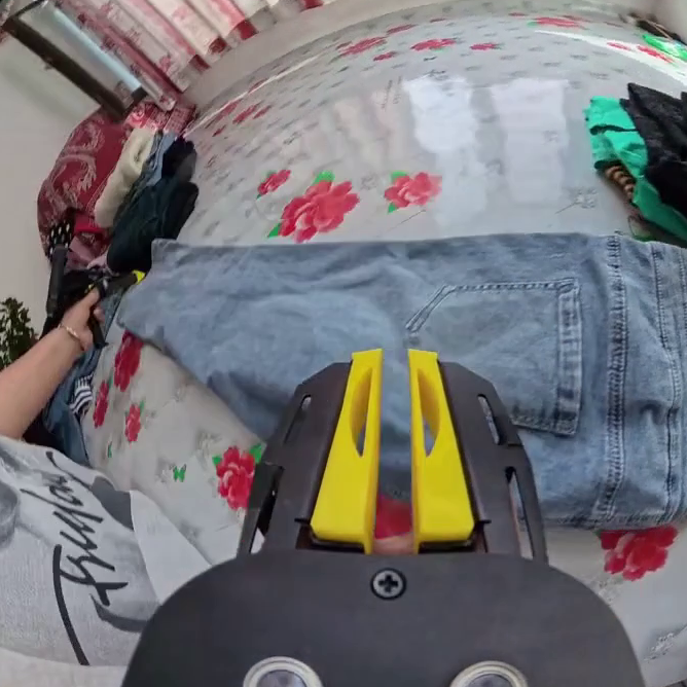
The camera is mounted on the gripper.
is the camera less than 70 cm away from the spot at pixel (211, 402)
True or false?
True
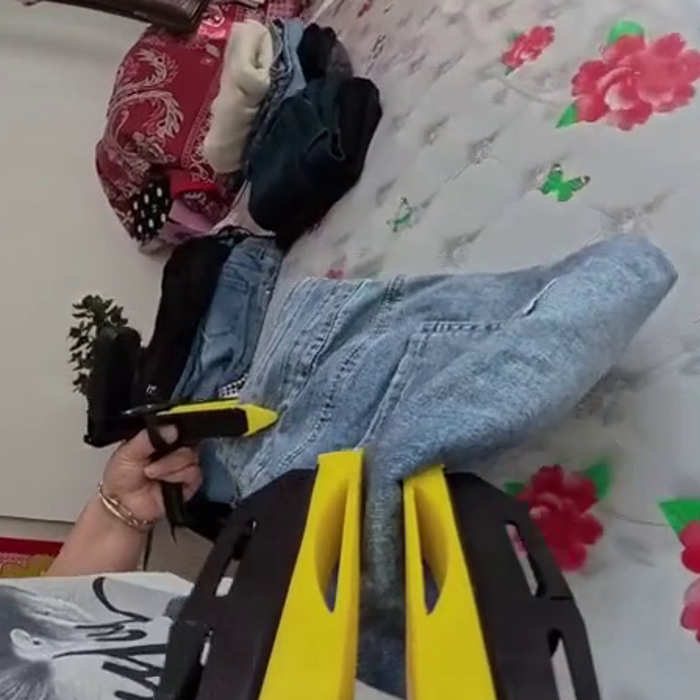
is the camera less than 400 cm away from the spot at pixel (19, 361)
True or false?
True
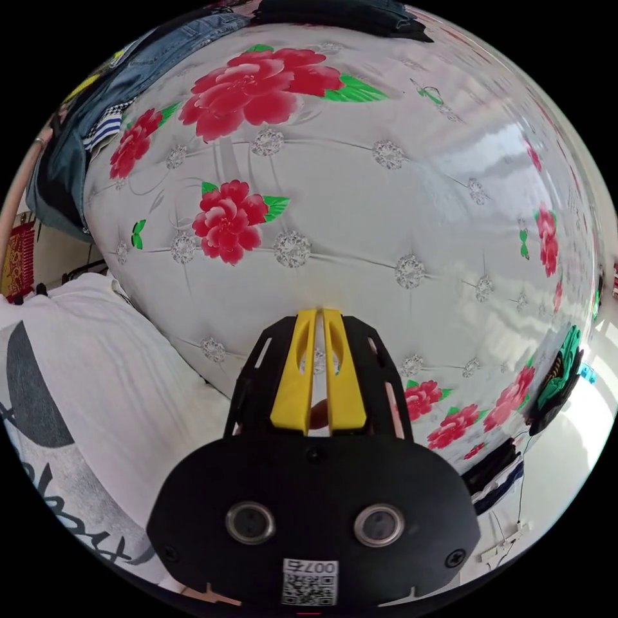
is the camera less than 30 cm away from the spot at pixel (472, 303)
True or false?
True
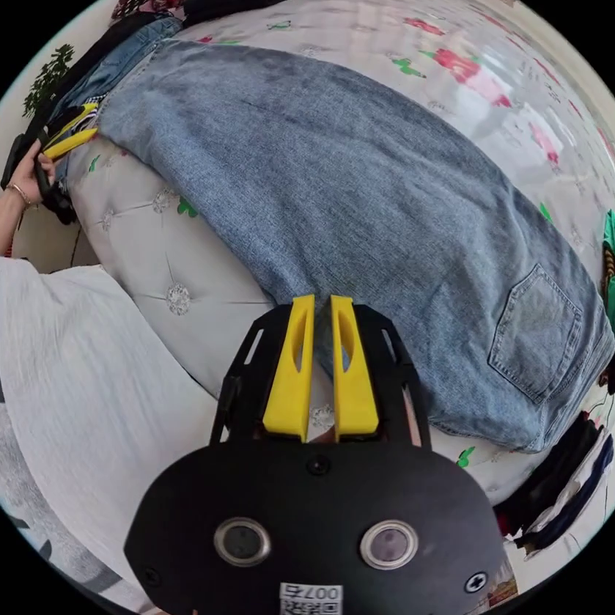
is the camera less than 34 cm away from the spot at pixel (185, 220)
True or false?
True
